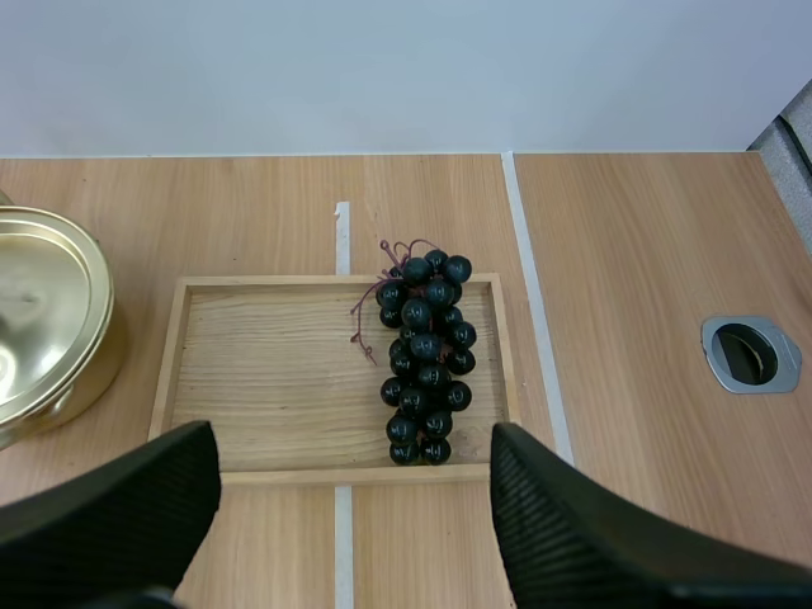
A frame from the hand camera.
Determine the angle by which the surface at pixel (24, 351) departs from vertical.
approximately 81 deg
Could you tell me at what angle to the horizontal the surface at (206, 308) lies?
approximately 3 deg
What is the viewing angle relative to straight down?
approximately 26 deg
